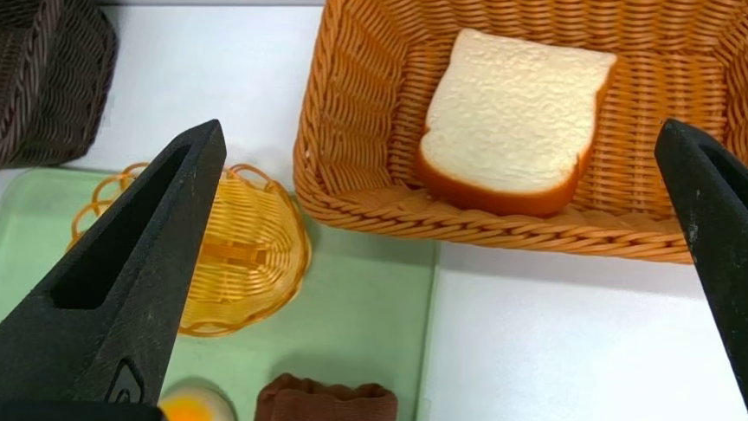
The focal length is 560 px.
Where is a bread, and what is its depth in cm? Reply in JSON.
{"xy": [510, 126], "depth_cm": 34.1}
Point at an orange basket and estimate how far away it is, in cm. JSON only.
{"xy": [714, 5], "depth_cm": 35.4}
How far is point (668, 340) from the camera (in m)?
0.35
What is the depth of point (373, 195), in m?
0.36
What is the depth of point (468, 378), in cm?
36.4
